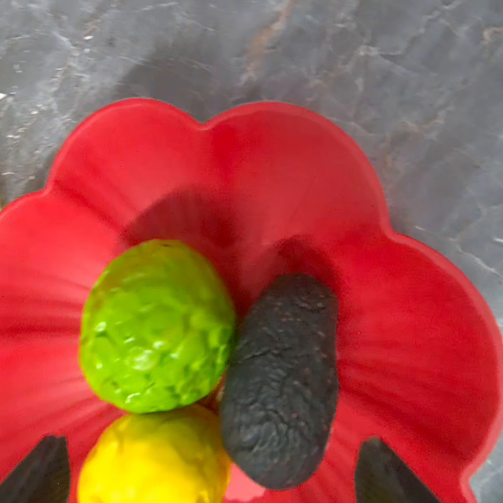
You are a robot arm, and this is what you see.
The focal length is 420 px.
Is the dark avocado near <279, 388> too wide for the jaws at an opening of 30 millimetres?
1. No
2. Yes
2. Yes

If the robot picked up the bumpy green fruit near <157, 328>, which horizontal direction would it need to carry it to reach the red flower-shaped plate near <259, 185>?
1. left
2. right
2. right

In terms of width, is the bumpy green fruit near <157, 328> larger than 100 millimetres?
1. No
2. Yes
1. No

